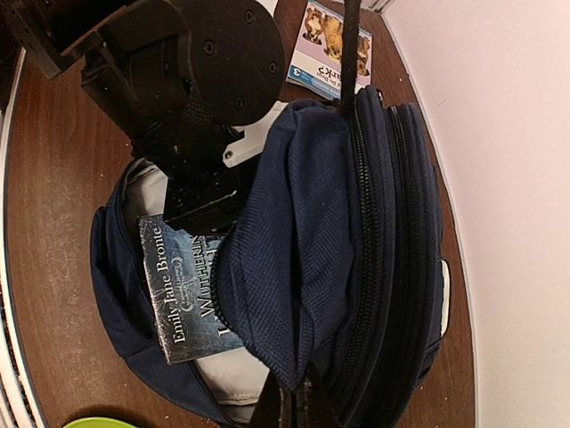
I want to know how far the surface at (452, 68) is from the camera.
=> 49.0cm
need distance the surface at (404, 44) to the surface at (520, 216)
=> 44.5cm
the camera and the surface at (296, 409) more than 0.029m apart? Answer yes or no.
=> Yes
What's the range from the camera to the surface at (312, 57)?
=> 45.5cm
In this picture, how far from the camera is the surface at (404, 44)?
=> 58.2cm
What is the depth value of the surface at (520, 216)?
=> 41.7cm
